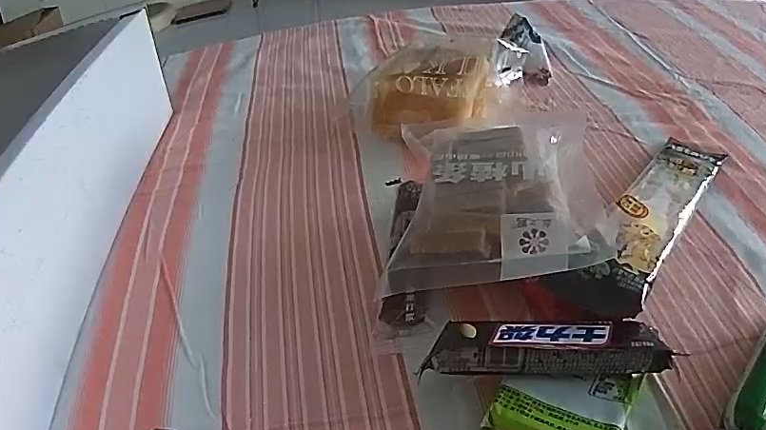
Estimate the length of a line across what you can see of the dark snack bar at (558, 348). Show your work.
Actual size ≈ 9.6 cm
Edges: (431, 350), (669, 348)
Apparent size = √((669 - 431)² + (350 - 348)²) = 238 px
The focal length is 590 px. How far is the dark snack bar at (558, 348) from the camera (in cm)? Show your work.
Depth = focal length · actual size / apparent size = 590 · 9.6 / 238 = 23.8 cm
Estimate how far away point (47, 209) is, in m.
0.25
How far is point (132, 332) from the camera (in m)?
0.28
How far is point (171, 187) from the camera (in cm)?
37.2
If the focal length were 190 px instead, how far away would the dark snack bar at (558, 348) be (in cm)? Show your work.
Depth = focal length · actual size / apparent size = 190 · 9.6 / 238 = 7.7 cm
